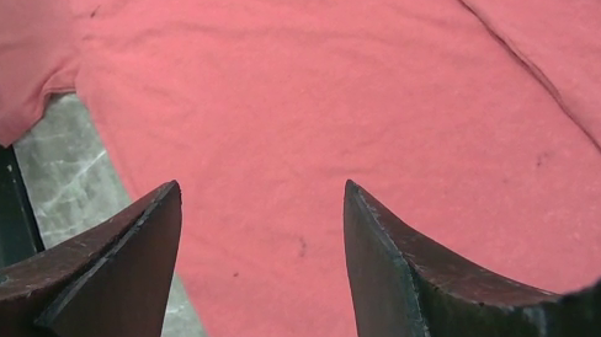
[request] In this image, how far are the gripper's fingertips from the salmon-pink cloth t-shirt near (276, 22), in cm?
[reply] 27.5
